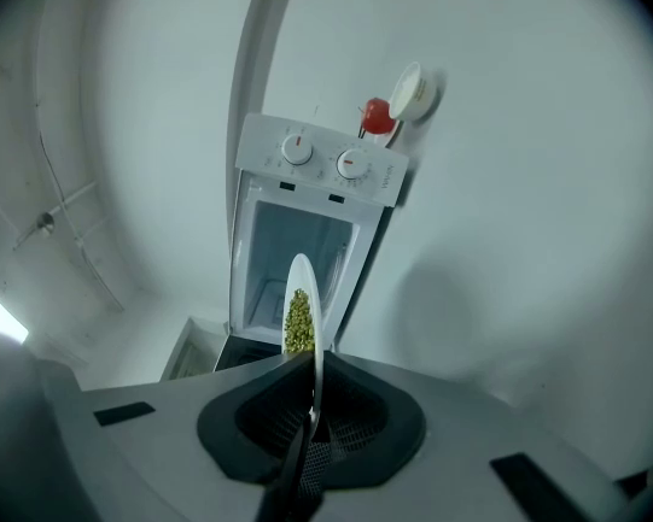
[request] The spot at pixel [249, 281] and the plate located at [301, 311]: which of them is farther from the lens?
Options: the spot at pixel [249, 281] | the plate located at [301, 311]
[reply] the spot at pixel [249, 281]
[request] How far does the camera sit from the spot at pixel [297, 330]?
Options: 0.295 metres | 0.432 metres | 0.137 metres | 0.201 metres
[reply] 0.137 metres
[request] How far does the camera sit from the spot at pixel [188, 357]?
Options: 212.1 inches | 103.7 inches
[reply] 103.7 inches
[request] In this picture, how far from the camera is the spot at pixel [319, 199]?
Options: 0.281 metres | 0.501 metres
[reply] 0.281 metres
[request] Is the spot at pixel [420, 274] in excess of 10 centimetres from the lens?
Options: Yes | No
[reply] Yes
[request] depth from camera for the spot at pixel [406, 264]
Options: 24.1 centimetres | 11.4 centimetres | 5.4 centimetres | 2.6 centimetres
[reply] 24.1 centimetres
